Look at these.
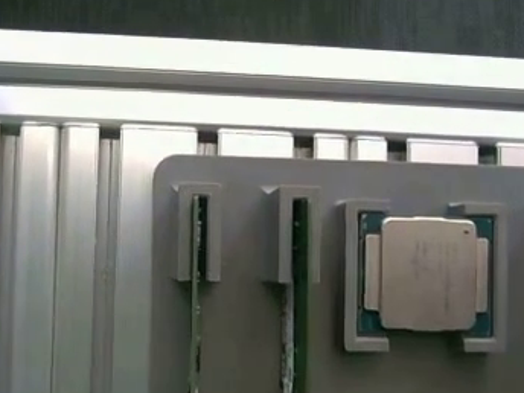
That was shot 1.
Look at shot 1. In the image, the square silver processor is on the right.
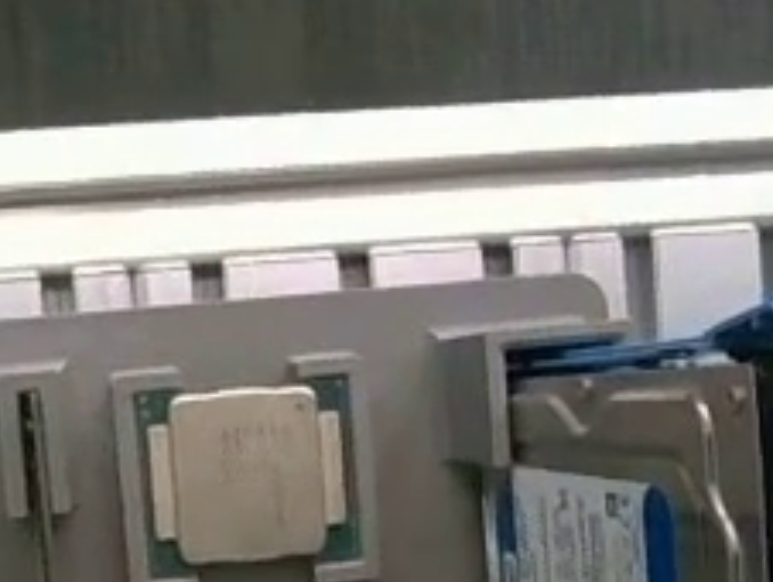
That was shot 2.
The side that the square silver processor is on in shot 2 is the left.
